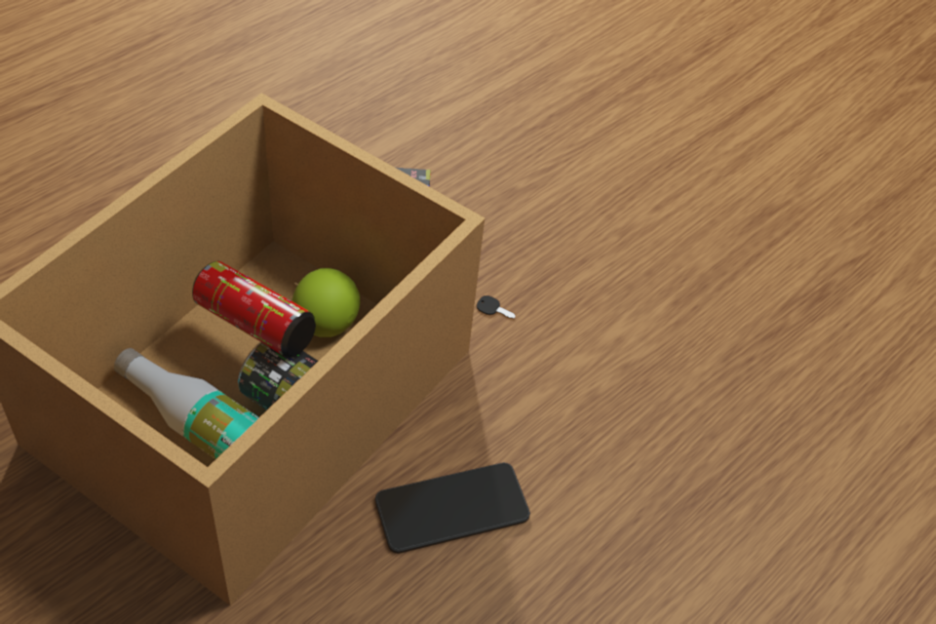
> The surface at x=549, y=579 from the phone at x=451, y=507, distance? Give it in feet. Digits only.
0.4
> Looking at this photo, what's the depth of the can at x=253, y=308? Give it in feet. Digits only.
4.0
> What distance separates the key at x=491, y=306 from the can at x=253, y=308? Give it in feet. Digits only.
1.0
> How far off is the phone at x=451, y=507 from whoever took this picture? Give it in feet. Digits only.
4.0
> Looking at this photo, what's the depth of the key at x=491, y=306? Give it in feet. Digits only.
4.6
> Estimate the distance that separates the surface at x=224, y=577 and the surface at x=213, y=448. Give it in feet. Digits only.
0.5
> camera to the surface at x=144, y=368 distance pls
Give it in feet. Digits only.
4.1
